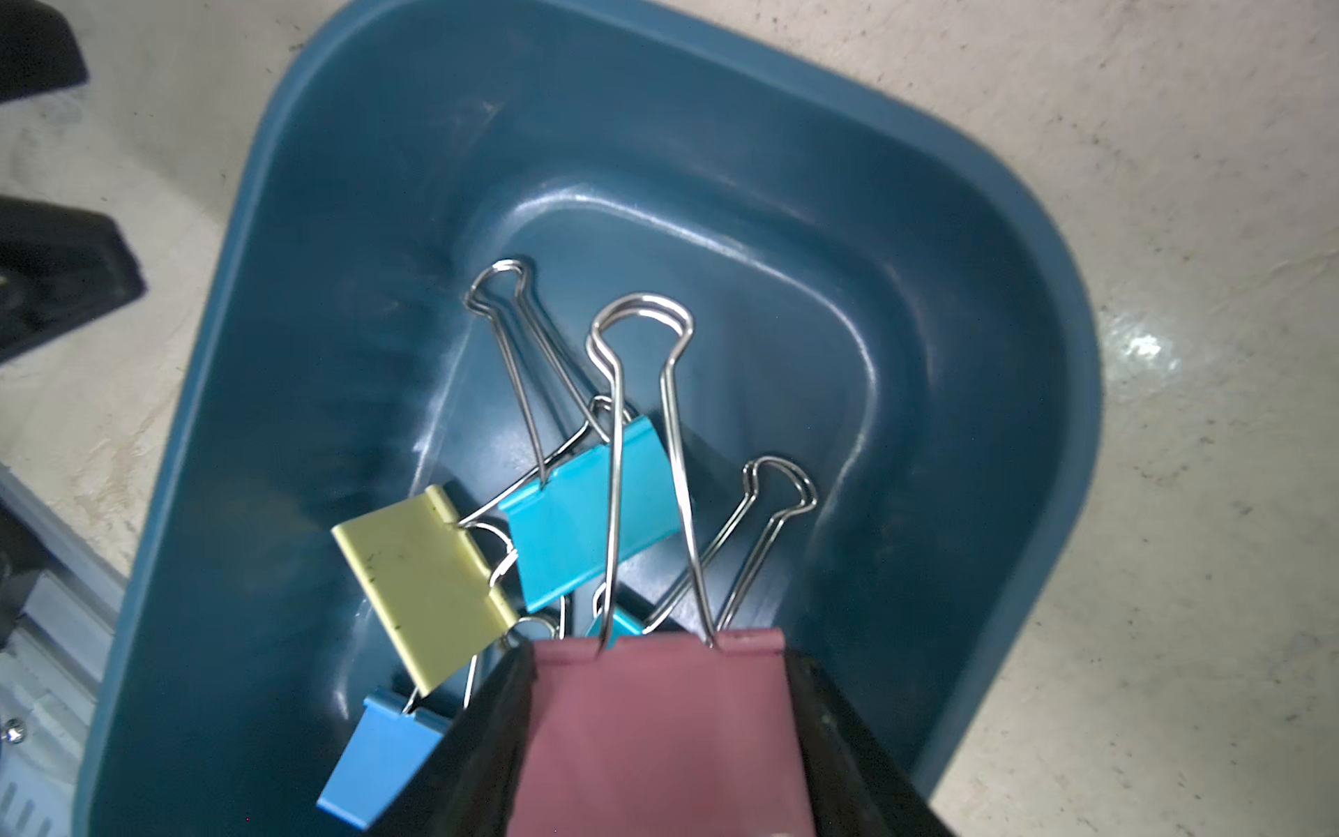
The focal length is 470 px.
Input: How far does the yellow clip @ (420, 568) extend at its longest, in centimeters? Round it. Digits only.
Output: 5
